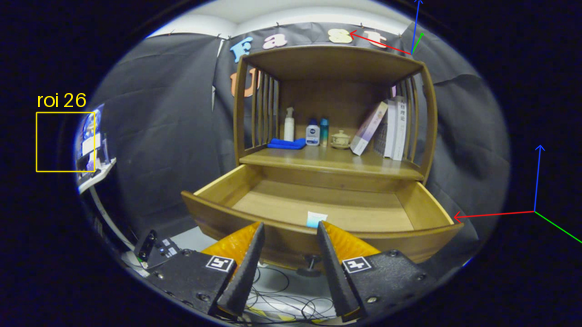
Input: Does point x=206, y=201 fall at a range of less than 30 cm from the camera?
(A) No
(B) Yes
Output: B
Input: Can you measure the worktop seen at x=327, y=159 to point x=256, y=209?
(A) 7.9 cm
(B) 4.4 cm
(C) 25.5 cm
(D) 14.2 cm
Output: C
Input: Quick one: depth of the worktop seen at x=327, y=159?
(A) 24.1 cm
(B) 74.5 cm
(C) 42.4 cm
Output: C
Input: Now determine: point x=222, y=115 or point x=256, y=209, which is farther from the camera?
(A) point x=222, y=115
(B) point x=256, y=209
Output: A
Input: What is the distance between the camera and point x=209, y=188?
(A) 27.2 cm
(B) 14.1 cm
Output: A
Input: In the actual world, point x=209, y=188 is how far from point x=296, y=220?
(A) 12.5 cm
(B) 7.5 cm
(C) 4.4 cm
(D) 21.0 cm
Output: D
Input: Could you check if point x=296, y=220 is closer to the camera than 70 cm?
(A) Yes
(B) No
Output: A
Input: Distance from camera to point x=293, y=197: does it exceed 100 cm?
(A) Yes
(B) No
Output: B
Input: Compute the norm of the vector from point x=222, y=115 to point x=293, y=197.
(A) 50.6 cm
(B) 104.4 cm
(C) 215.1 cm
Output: B
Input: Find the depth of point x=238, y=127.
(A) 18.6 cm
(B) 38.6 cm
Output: B
